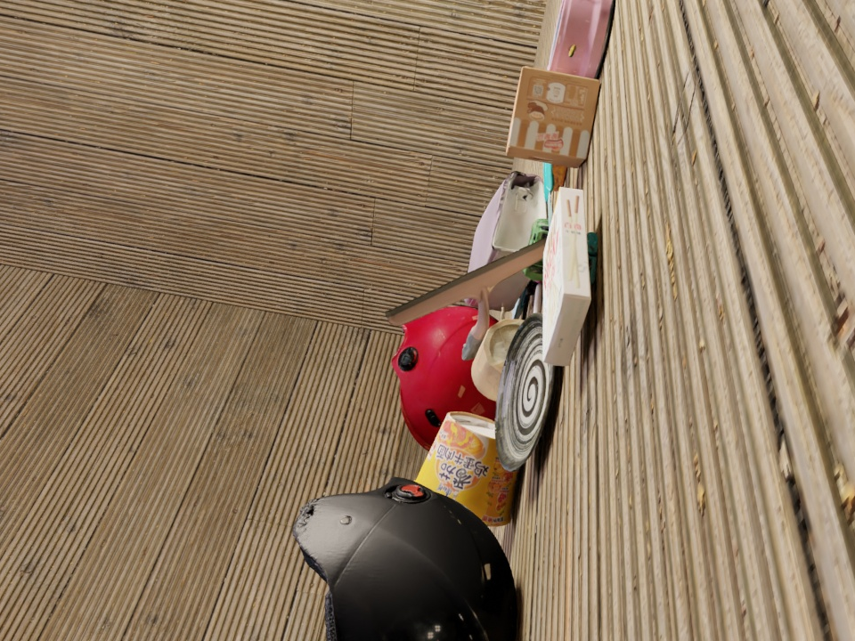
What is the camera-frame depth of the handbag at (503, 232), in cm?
124.2
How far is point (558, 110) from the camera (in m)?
0.94
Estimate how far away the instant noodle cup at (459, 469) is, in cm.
105.6
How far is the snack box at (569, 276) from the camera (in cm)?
74.7
